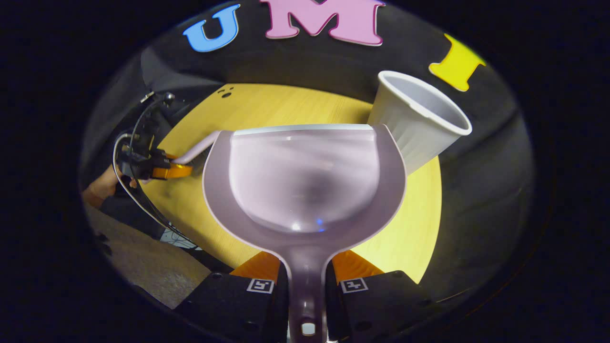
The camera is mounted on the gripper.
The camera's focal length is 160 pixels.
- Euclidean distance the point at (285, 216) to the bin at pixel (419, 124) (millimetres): 247
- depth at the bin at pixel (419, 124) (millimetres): 177
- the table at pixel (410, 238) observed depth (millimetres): 278
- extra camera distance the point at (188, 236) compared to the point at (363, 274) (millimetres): 210
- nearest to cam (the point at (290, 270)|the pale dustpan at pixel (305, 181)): point at (290, 270)
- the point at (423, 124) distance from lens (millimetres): 171
